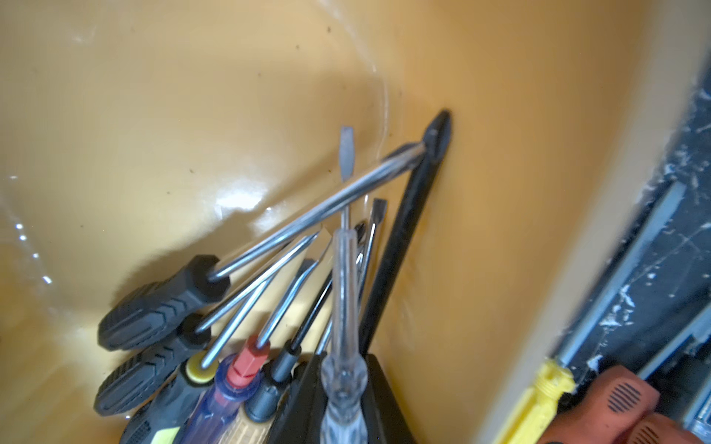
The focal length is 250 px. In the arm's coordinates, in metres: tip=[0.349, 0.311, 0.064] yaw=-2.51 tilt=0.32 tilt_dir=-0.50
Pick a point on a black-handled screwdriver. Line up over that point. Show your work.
Black-handled screwdriver: pixel (137, 378)
Going straight down, the gripper lands at: (347, 367)
Error right in the image ≈ -0.103 m
Error up in the image ≈ -0.022 m
Image right, in the arm's axes = (cos(yaw), sin(yaw)) = (cos(-2.51), sin(-2.51)) = (-0.807, -0.590)
Image up, in the arm's axes = (-sin(yaw), cos(yaw)) = (0.590, -0.807)
Move = error right × image right + error up × image up = -0.103 × (-0.807, -0.590) + (-0.022) × (0.590, -0.807) = (0.070, 0.079) m
Goal = tip + move = (0.349, 0.311) + (0.070, 0.079) = (0.419, 0.390) m
Length of the move = √(0.070² + 0.079²) = 0.106 m
Lined up to begin with (within 0.02 m)? 0.106 ≥ 0.02, so no
